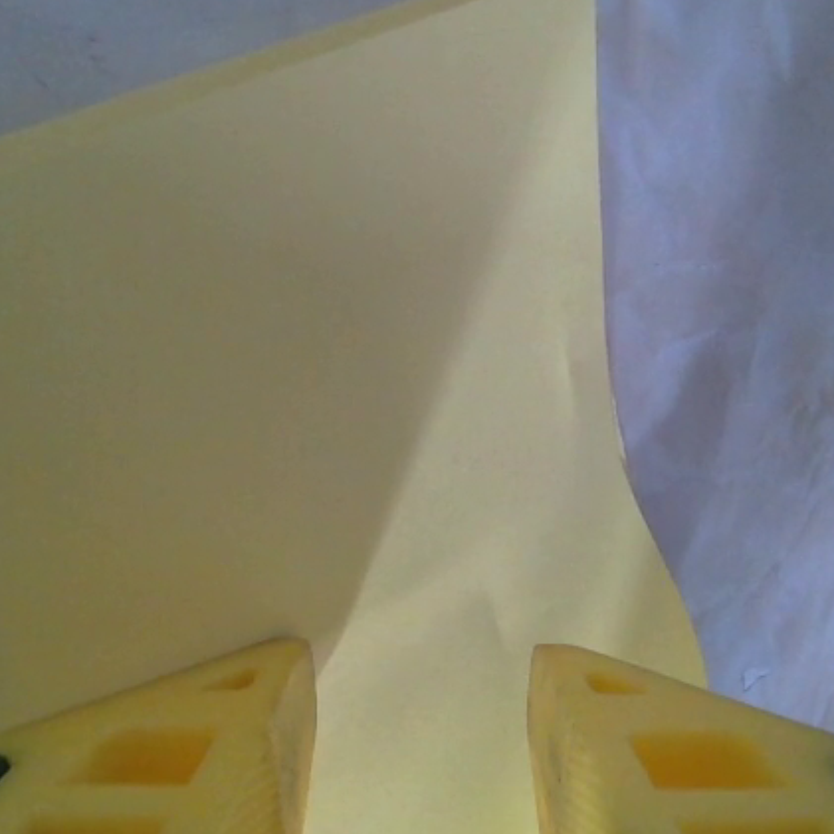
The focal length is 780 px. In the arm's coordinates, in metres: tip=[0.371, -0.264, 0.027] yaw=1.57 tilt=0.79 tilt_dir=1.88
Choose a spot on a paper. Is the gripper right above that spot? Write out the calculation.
Paper: at (193, 371)
Going straight down, the gripper lands at: (363, 646)
Gap right in the image ≈ -0.021 m
Gap up in the image ≈ 0.040 m
Image right, in the arm's axes = (cos(yaw), sin(yaw)) = (cos(1.57), sin(1.57)) = (0.001, 1.000)
Image up, in the arm's axes = (-sin(yaw), cos(yaw)) = (-1.000, 0.001)
Move = gap right × image right + gap up × image up = -0.021 × (0.001, 1.000) + 0.040 × (-1.000, 0.001) = (-0.040, -0.021) m
Target = tip + move = (0.371, -0.264) + (-0.040, -0.021) = (0.331, -0.285) m
Length of the move = √((-0.040)² + (-0.021)²) = 0.045 m
Lined up (within 0.02 m)? 0.045 ≥ 0.02, so no
